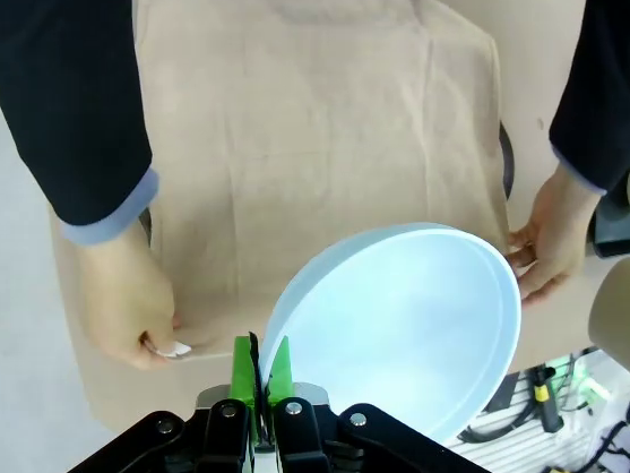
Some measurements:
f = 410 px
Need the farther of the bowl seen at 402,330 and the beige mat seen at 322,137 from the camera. The beige mat is deeper.
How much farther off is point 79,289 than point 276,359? I'd say 268 millimetres.
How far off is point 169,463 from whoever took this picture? 89 millimetres.
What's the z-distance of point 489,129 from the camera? Roughly 448 millimetres.
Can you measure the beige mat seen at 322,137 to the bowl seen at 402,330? 293 millimetres or so.
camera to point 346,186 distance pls Depth: 436 millimetres.
